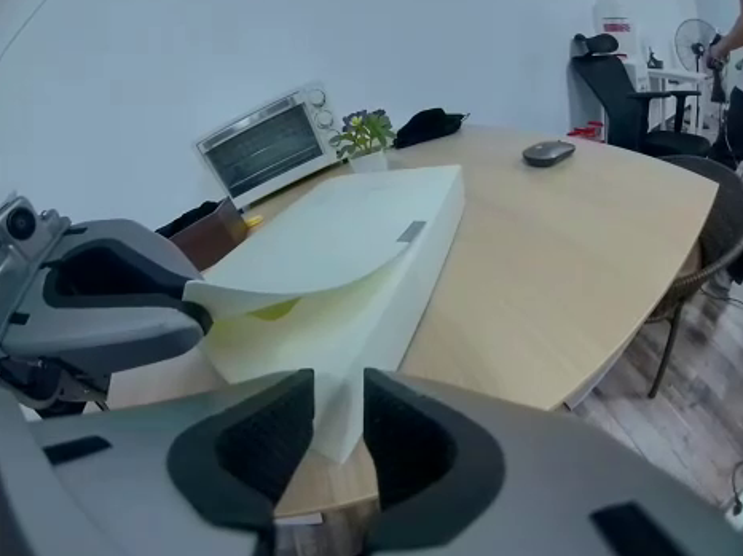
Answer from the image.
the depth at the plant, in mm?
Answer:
415 mm
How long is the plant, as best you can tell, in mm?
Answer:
117 mm
